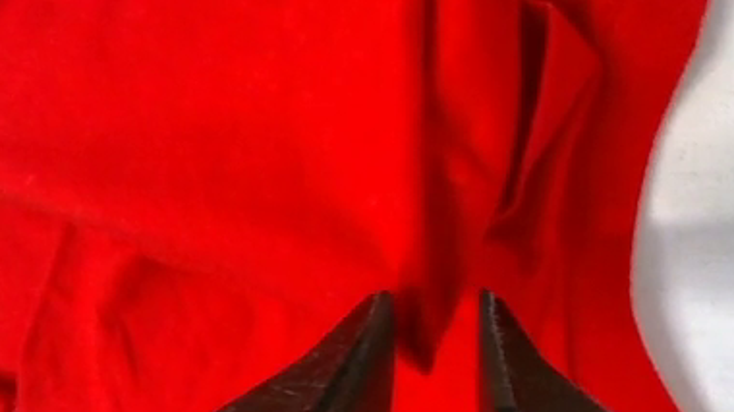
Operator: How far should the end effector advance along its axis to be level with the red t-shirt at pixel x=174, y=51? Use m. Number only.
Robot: 0.075
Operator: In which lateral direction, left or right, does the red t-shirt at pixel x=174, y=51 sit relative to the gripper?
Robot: left
